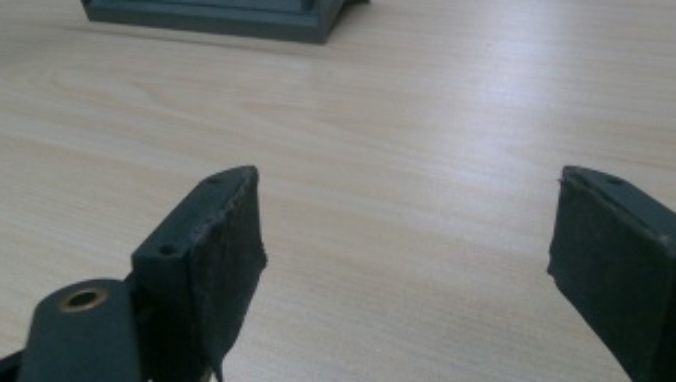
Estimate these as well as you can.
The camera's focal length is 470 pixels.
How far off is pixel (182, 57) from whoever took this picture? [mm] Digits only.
372
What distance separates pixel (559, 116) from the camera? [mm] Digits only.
267
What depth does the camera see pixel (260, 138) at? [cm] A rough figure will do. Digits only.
27
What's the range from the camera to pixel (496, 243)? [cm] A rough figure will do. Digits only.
20
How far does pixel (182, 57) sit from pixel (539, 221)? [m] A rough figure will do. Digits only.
0.29
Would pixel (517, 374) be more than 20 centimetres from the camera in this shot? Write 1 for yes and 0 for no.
0
